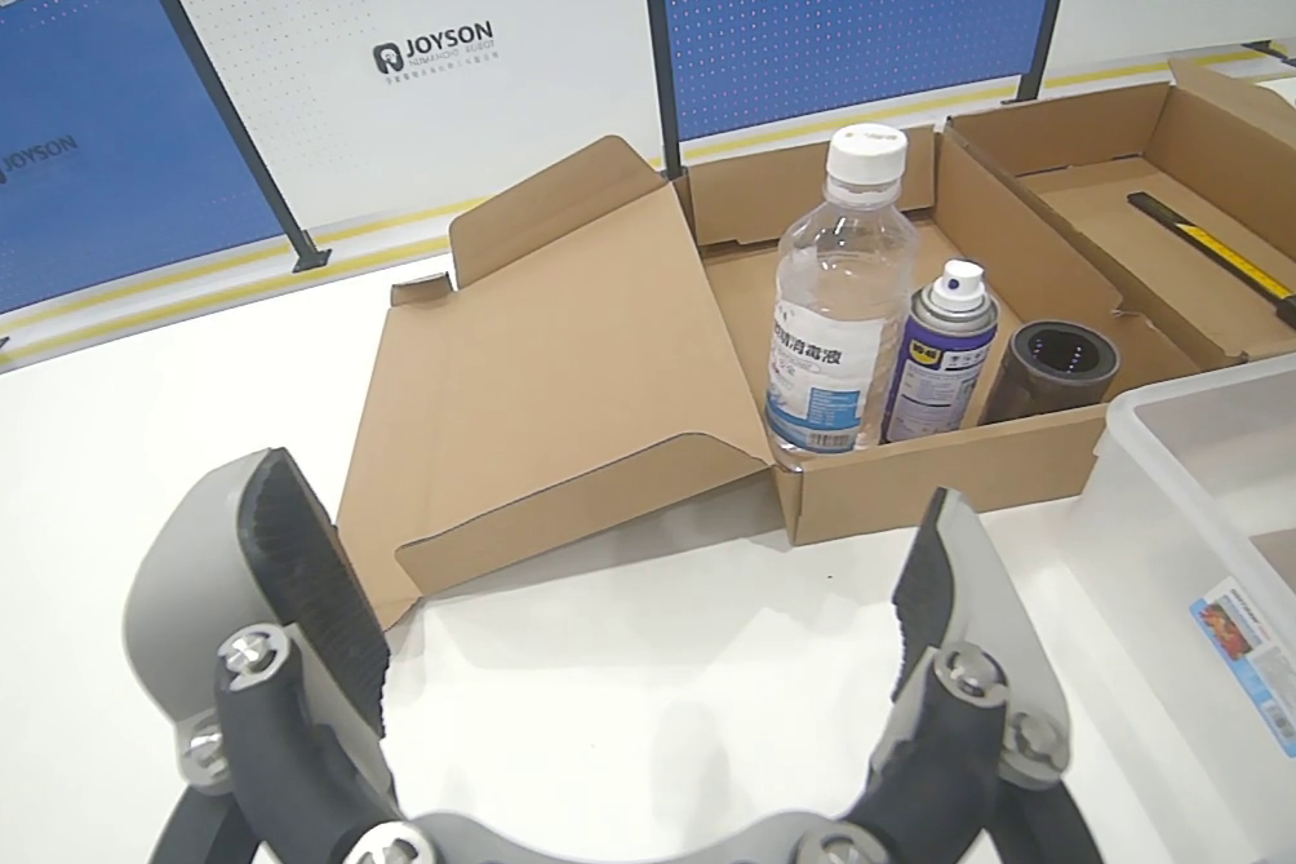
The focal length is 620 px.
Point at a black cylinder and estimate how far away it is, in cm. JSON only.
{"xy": [1057, 367], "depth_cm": 31.8}
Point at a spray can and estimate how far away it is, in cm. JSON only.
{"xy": [954, 315], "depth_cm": 29.4}
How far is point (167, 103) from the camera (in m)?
1.994
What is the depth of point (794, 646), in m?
0.301
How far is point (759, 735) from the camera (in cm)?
27.7
